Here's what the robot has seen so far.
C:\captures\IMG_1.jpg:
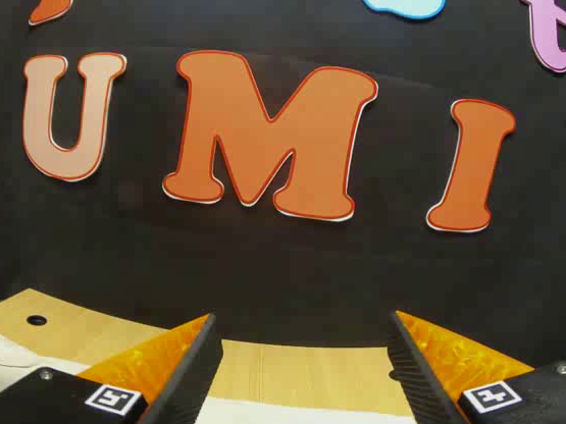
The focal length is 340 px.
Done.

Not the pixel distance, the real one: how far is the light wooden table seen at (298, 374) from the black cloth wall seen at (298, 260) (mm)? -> About 286 millimeters
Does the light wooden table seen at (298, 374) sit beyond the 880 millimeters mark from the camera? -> No
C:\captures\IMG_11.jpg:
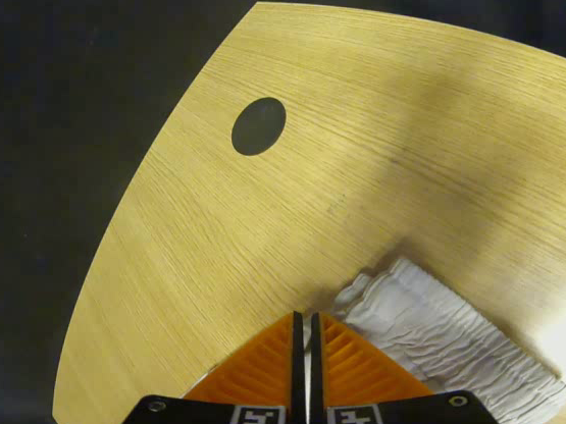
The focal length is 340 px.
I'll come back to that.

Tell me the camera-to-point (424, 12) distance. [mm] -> About 355 millimeters
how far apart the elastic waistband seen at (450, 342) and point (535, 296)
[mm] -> About 53 millimeters
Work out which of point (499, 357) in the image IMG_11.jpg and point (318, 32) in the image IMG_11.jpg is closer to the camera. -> Point (499, 357) in the image IMG_11.jpg
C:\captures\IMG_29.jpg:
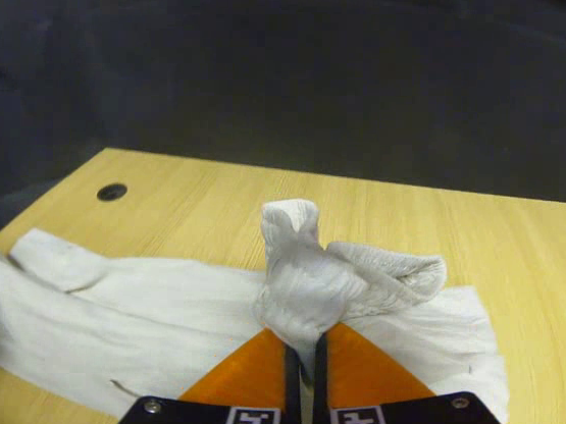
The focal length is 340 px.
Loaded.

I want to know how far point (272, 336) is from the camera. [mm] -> About 127 millimeters
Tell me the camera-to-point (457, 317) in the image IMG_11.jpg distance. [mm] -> About 145 millimeters
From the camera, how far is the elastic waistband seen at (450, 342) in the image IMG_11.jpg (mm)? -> About 141 millimeters
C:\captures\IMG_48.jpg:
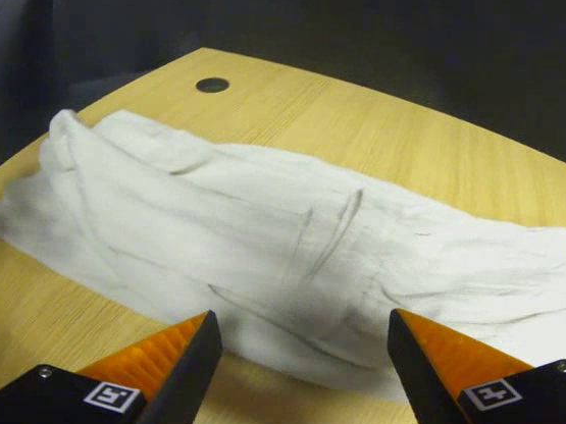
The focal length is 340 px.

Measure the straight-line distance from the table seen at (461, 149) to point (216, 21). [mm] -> About 508 millimeters
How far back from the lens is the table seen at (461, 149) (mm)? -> About 441 millimeters
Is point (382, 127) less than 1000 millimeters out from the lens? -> Yes
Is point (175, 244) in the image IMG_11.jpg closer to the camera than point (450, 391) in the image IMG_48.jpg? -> No
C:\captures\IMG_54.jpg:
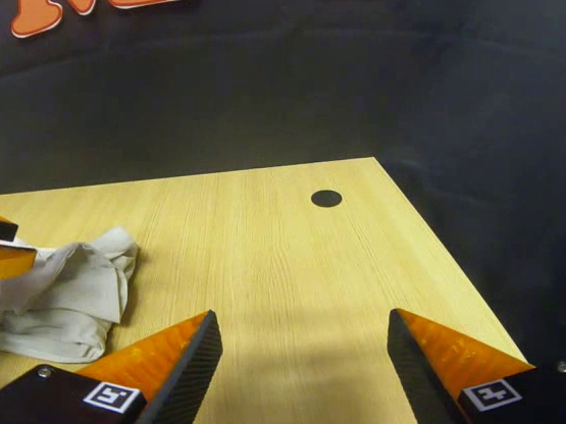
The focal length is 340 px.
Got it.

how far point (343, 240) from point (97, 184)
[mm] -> About 571 millimeters
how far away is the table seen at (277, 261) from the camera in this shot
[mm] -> About 451 millimeters
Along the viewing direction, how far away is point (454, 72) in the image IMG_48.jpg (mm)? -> About 404 millimeters
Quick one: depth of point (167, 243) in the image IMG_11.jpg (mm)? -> About 295 millimeters
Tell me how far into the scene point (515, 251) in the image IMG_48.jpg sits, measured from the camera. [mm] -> About 275 millimeters
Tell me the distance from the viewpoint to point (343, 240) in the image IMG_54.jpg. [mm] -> About 474 millimeters
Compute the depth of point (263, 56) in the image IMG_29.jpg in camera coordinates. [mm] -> About 376 millimeters
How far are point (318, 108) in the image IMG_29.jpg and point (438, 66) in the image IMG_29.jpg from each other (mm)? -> About 168 millimeters
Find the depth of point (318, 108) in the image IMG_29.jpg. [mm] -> About 407 millimeters
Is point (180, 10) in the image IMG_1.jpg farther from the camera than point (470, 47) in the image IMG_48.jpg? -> Yes
